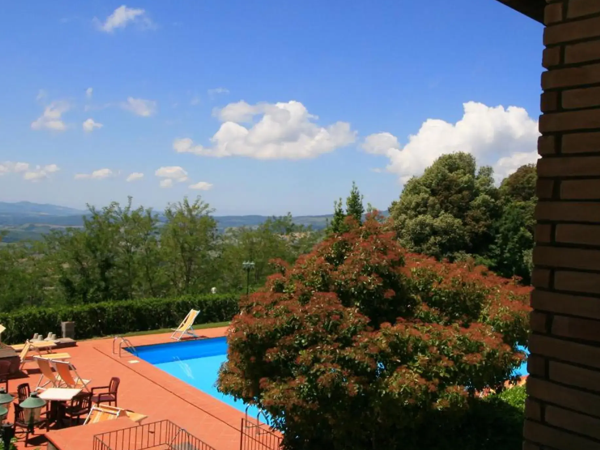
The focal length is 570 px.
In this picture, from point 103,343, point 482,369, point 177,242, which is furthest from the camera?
point 177,242

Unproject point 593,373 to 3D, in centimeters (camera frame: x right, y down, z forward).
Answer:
(93, 47, 176)

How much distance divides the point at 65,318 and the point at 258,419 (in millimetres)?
12119

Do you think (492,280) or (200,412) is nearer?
(492,280)

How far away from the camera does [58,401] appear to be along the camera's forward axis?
11.3 meters

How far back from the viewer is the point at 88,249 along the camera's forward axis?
25261mm

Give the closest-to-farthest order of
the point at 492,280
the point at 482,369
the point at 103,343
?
the point at 482,369 < the point at 492,280 < the point at 103,343

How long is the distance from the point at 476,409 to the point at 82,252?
69.8ft

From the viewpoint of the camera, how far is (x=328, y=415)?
6.59 metres

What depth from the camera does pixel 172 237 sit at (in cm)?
2932

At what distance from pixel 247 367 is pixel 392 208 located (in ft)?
86.5

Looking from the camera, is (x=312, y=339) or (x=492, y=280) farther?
(x=492, y=280)

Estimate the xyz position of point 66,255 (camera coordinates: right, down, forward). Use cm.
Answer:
(-1015, 133, 2558)

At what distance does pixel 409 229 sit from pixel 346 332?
23.6 meters

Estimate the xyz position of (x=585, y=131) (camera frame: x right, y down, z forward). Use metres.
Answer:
(0.93, -0.30, 1.78)

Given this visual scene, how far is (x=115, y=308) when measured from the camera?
21533 millimetres

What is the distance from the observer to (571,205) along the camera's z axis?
71.5 inches

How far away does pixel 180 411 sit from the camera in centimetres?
1234

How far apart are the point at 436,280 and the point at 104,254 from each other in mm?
20290

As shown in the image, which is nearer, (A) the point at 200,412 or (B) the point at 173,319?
(A) the point at 200,412

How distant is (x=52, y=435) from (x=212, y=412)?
11.3 feet

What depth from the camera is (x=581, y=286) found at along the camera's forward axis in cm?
179

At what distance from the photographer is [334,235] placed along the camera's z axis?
8.15m
